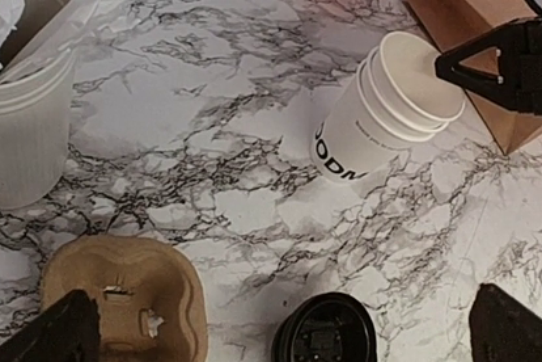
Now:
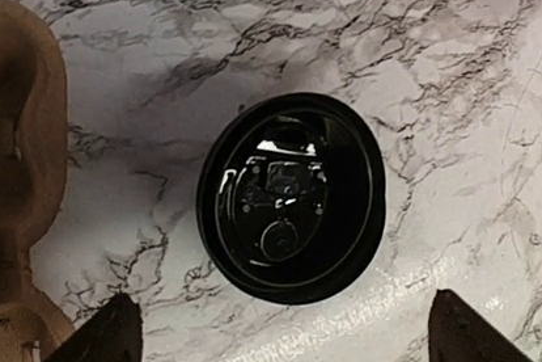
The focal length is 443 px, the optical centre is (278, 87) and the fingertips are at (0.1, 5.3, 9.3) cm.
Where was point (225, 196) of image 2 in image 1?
[291, 351]
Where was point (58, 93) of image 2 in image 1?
[199, 298]
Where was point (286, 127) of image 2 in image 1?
[318, 311]
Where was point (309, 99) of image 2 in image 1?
[332, 295]
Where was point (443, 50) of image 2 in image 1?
[400, 255]
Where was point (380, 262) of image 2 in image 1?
out of view
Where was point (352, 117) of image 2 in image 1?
[355, 303]
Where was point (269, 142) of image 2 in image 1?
[309, 320]
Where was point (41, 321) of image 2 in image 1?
out of view
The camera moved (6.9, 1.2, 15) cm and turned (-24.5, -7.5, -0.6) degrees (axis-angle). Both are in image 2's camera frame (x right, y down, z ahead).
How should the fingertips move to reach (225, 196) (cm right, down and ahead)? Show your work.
Same point in image 1: (291, 351)
Lens distortion: large, but it has little effect on this depth
Without the rotation = (291, 351) rotated by (24.5, 7.5, 0.6) degrees = (343, 138)
Disparity in x = 343 − 225 = 118 px
Pixels from centre = 343 − 278 = 65 px
Depth = (focal length × move right − pixels from centre × move ahead) / disparity = (443 × 6.9 − 65 × 15) / 118 = (3056.7 − 975) / 118 = 2081.7 / 118 = 17.6 cm
Right of the camera = (x − centre x) × depth / focal length = (225 − 278) × 17.6 / 443 = -2.1 cm
Down from the camera = (y − centre y) × depth / focal length = (196 − 87) × 17.6 / 443 = 4.3 cm
Offset = (right, down, depth) − fingertips = (-2.1, 4.3, 17.6) − (0.1, 5.3, 9.3) = (-2.2, -1.0, 8.3) cm
Between the fingers? no
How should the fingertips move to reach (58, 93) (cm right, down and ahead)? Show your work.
Same point in image 1: (199, 298)
Lens distortion: large, but it has little effect on this depth
Without the rotation = (199, 298) rotated by (24.5, 7.5, 0.6) degrees = (262, 93)
Disparity in x = 262 − 58 = 204 px
Pixels from centre = 262 − 278 = -16 px
Depth = (focal length × move right − pixels from centre × move ahead) / disparity = (443 × 6.9 − (-16) × 15) / 204 = (3056.7 − (-240)) / 204 = 3296.7 / 204 = 16.2 cm
Right of the camera ≈ -8.8 cm
Down from the camera ≈ 0.2 cm
Offset = (right, down, depth) − fingertips = (-8.8, 0.2, 16.2) − (0.1, 5.3, 9.3) = (-8.9, -5.1, 6.9) cm
Between the fingers? no
